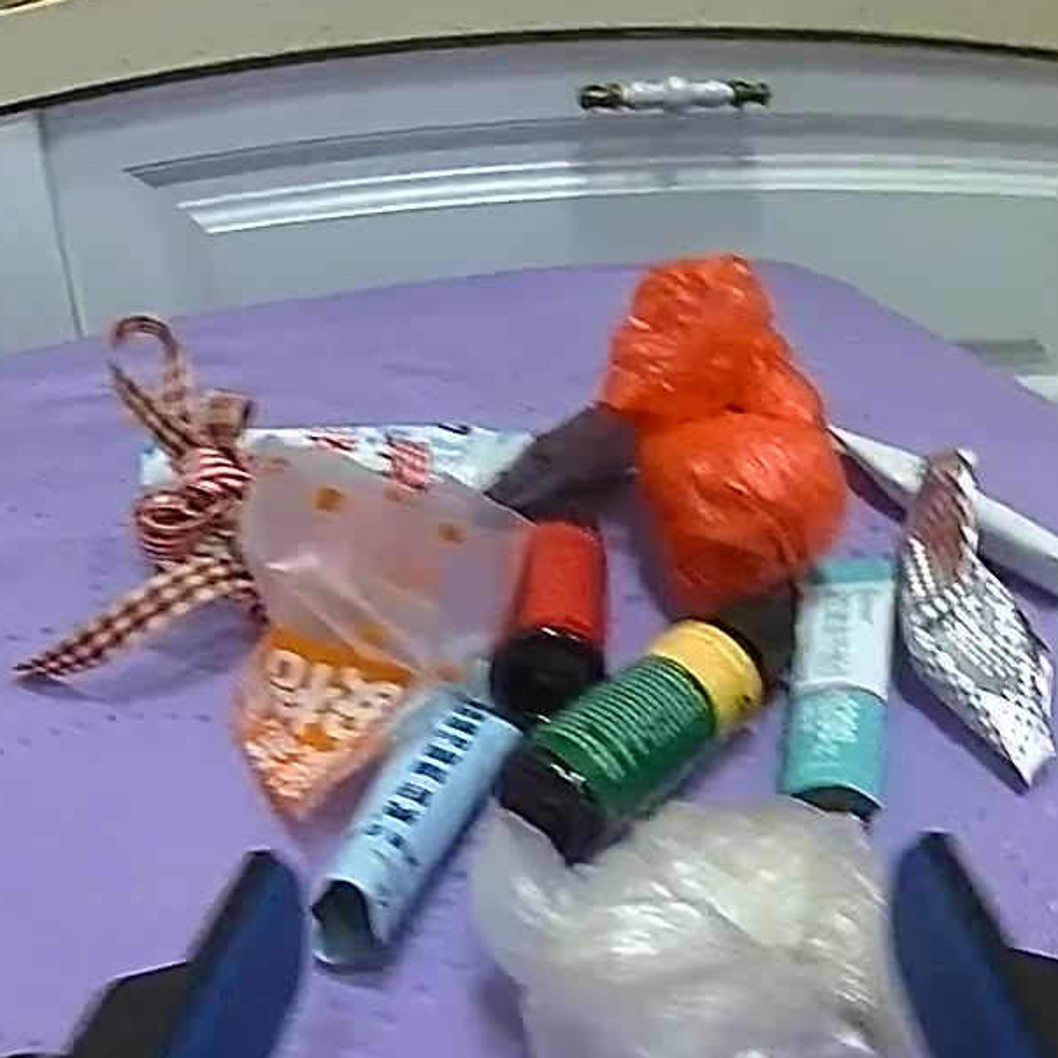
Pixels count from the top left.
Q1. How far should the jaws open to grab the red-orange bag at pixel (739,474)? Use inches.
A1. 1.7 in

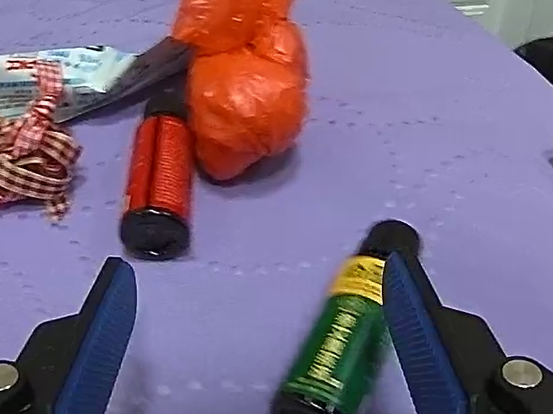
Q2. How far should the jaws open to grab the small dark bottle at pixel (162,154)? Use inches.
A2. 0.8 in

